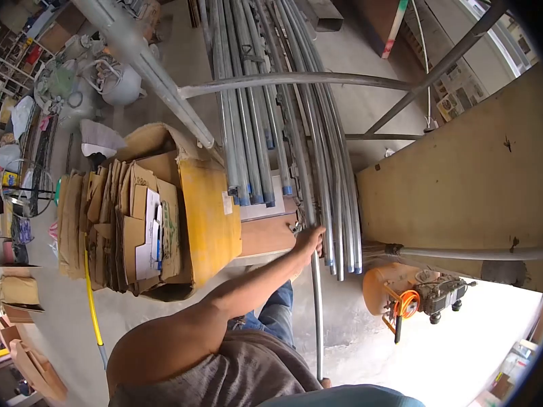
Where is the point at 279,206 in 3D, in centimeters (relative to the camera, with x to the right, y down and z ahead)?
(4.5, 1.4, 116.2)

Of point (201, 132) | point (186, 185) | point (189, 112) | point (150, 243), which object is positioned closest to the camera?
point (189, 112)

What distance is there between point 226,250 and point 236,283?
0.539 m

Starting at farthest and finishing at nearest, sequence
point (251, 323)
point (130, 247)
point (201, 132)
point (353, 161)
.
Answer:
1. point (353, 161)
2. point (251, 323)
3. point (201, 132)
4. point (130, 247)

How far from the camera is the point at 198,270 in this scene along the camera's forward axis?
710 millimetres

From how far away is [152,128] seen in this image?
0.705 m

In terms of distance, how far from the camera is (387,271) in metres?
1.090

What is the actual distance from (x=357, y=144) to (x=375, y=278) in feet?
2.858

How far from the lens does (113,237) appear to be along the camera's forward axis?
41.4 centimetres

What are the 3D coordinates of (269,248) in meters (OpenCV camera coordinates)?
(-0.011, 0.248, 1.137)

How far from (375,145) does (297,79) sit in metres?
1.193

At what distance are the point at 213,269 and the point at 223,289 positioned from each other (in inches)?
18.06

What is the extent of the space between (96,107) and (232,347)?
5.563 feet

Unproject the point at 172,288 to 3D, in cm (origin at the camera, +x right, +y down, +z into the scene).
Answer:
(-51.7, 45.6, 95.5)

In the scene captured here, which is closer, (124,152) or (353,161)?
(124,152)

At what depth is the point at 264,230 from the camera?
115.4 centimetres

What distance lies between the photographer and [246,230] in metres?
1.166

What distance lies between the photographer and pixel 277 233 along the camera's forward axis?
3.721 feet

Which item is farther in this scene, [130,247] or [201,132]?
[201,132]

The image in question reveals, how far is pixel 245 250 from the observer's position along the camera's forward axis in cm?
113.2

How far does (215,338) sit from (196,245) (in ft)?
1.708

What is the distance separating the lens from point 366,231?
1127mm

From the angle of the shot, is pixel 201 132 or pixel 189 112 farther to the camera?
pixel 201 132
